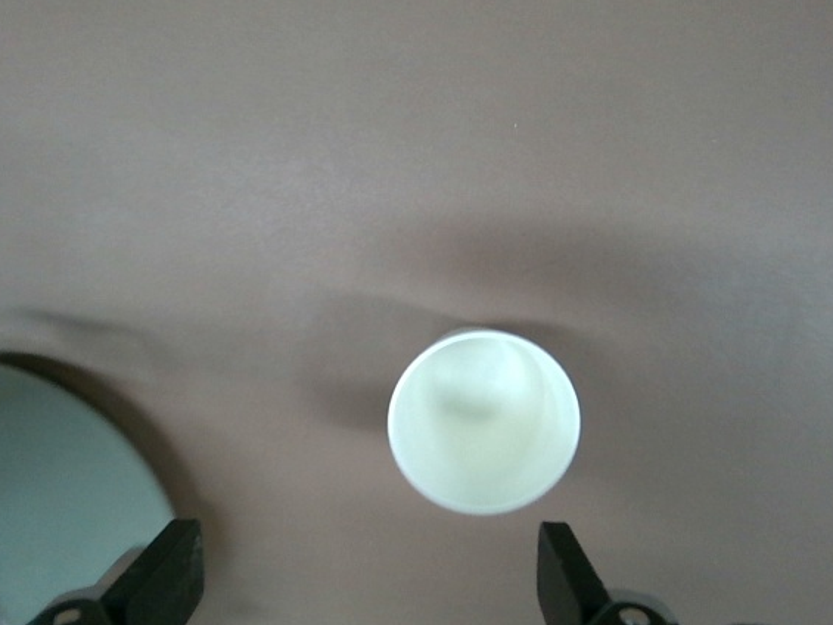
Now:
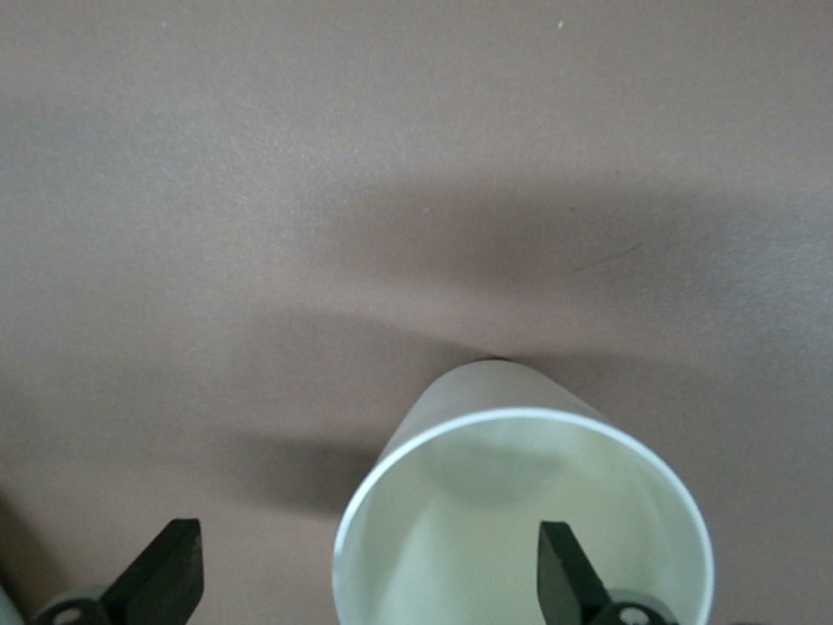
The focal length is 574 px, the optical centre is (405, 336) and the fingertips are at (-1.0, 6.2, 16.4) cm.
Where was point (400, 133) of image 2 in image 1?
[418, 187]
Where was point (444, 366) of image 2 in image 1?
[444, 330]
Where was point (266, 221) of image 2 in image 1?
[335, 239]
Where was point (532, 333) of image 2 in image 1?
[499, 311]
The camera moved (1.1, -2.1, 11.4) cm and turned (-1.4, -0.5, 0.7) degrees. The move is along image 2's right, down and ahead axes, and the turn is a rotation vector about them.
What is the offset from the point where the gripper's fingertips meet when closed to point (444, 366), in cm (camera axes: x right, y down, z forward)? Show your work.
Same point in image 1: (444, 330)
Lens distortion: small
With the camera's turn undone = (444, 330) rotated by (1.4, 0.5, -0.7) degrees = (449, 315)
Parallax in y = 315 − 366 = -51 px
Pixels from centre = 315 − 336 = -21 px
Depth = (focal length × move down − pixels from centre × move ahead) / parallax = (574 × (-2.1) − (-21) × 11.4) / (-51) = (-1205.4 − (-239.4)) / (-51) = -966 / (-51) = 18.9 cm
Right of the camera = (x − centre x) × depth / focal length = (444 − 405) × 18.9 / 574 = 1.3 cm
Down from the camera = (y − centre y) × depth / focal length = (366 − 336) × 18.9 / 574 = 1.0 cm
From the fingertips = (right, down, depth) − fingertips = (1.3, 1.0, 18.9) − (-1.0, 6.2, 16.4) = (2.3, -5.2, 2.5) cm
Would closing now pinch that exact spot? no
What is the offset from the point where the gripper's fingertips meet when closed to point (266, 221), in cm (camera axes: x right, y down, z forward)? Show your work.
Same point in image 1: (335, 239)
Lens distortion: small
With the camera's turn undone = (335, 239) rotated by (1.4, 0.5, -0.7) degrees = (339, 225)
Parallax in x = 339 − 266 = 73 px
Pixels from centre = 339 − 405 = -66 px
Depth = (focal length × move right − pixels from centre × move ahead) / parallax = (574 × 1.1 − (-66) × 11.4) / 73 = (631.4 − (-752.4)) / 73 = 1383.8 / 73 = 19.0 cm
Right of the camera = (x − centre x) × depth / focal length = (266 − 405) × 19.0 / 574 = -4.6 cm
Down from the camera = (y − centre y) × depth / focal length = (221 − 336) × 19.0 / 574 = -3.8 cm
From the fingertips = (right, down, depth) − fingertips = (-4.6, -3.8, 19.0) − (-1.0, 6.2, 16.4) = (-3.6, -10.0, 2.6) cm
Would closing now pinch that exact spot? no
